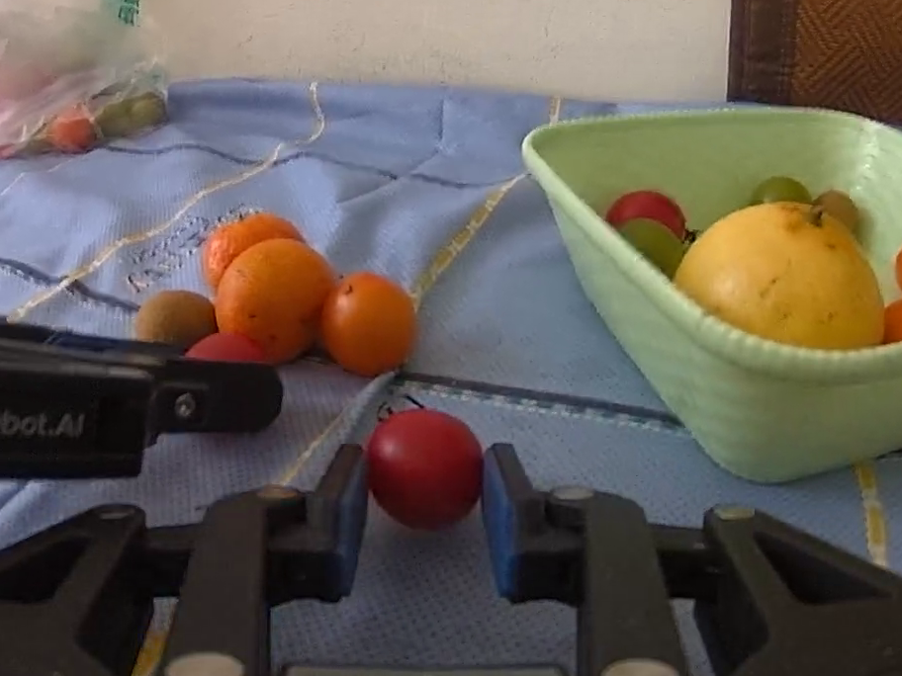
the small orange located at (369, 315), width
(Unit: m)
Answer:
0.029 m
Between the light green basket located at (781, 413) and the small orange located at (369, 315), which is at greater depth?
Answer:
the small orange
